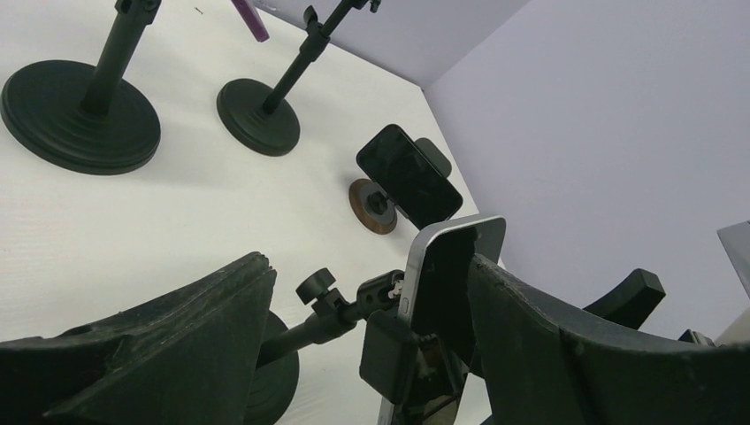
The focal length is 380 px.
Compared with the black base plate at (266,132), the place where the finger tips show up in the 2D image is lower.
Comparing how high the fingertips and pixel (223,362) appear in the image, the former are higher.
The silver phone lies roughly 1.8 inches from the fingertips.
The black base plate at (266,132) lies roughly 14.6 inches from the fingertips.
